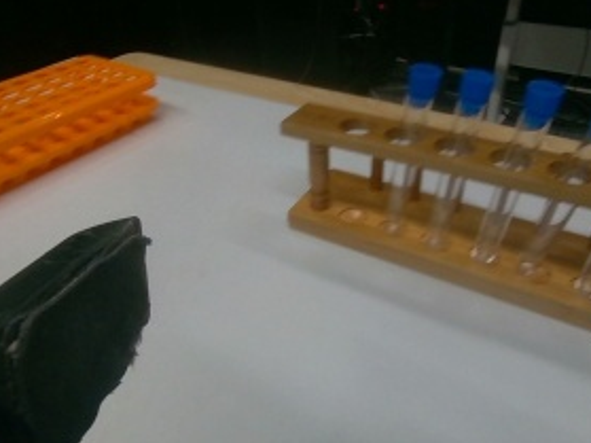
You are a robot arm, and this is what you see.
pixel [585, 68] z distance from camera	146.8cm
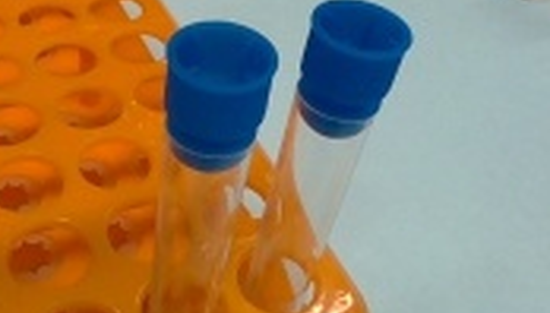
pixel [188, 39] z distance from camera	9.7cm
